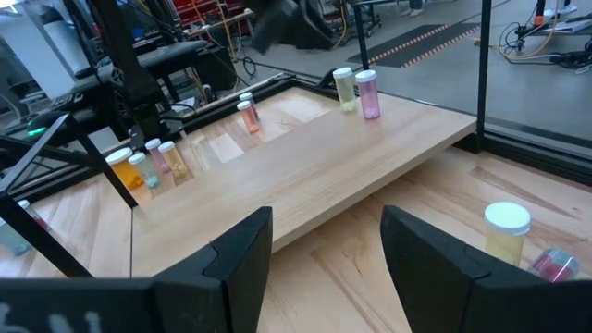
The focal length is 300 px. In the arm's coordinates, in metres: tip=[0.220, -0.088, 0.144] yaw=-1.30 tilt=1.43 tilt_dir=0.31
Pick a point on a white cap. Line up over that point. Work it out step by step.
White cap: pixel (506, 214)
Going straight down, the gripper lands: below the picture
Gap right in the picture ≈ 0.107 m
Gap up in the picture ≈ 0.075 m
Picture right, in the arm's axes = (cos(yaw), sin(yaw)) = (cos(-1.30), sin(-1.30)) = (0.267, -0.964)
Picture up, in the arm's axes = (-sin(yaw), cos(yaw)) = (0.964, 0.267)
Move = gap right × picture right + gap up × picture up = 0.107 × (0.267, -0.964) + 0.075 × (0.964, 0.267) = (0.101, -0.083) m
New position = tip + move = (0.220, -0.088) + (0.101, -0.083) = (0.321, -0.171) m
Distance to move = √(0.101² + (-0.083)²) = 0.131 m
Lined up before moving (within 0.02 m)? 0.131 ≥ 0.02, so no
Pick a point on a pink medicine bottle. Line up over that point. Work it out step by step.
Pink medicine bottle: pixel (364, 77)
Going straight down, the gripper lands: below the picture
Gap right in the picture ≈ 0.062 m
Gap up in the picture ≈ 0.302 m
Picture right, in the arm's axes = (cos(yaw), sin(yaw)) = (cos(-1.30), sin(-1.30)) = (0.267, -0.964)
Picture up, in the arm's axes = (-sin(yaw), cos(yaw)) = (0.964, 0.267)
Move = gap right × picture right + gap up × picture up = 0.062 × (0.267, -0.964) + 0.302 × (0.964, 0.267) = (0.308, 0.021) m
New position = tip + move = (0.220, -0.088) + (0.308, 0.021) = (0.528, -0.067) m
Distance to move = √(0.308² + 0.021²) = 0.309 m
Lined up before moving (within 0.02 m)? 0.309 ≥ 0.02, so no
